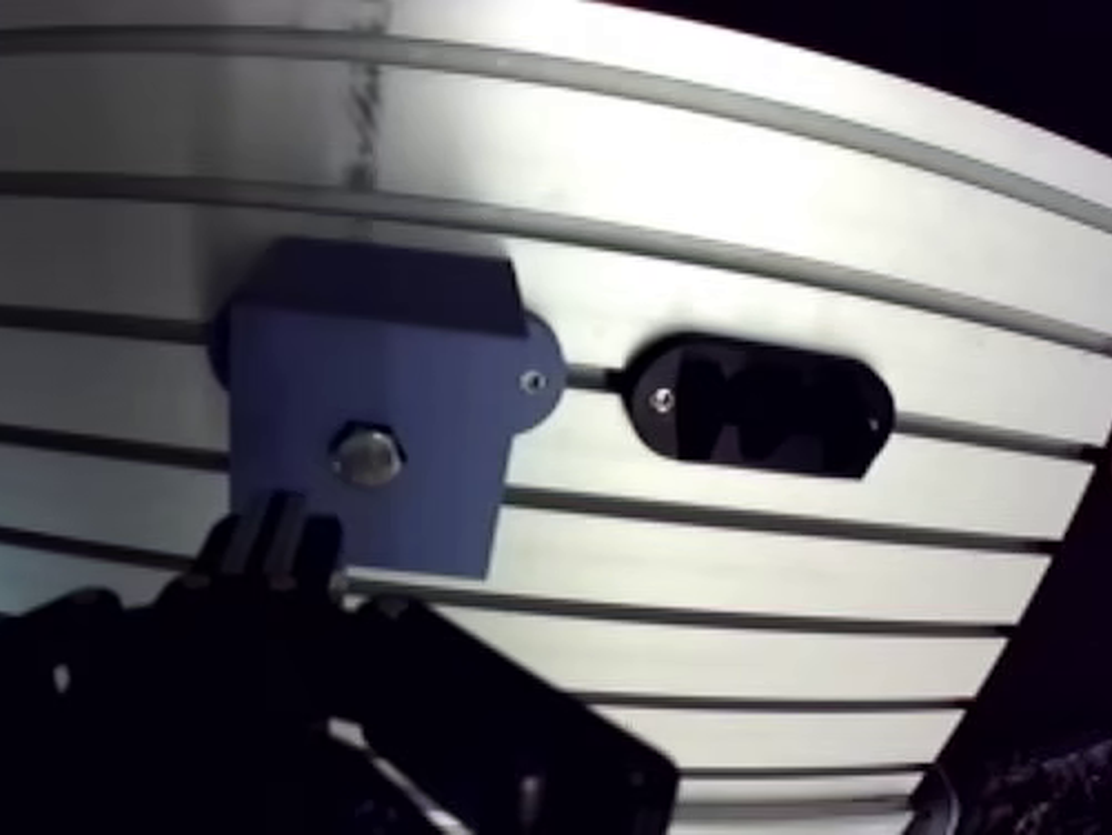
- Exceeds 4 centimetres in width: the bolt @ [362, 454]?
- no
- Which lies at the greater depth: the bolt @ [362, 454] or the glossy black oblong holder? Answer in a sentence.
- The farther one is the glossy black oblong holder.
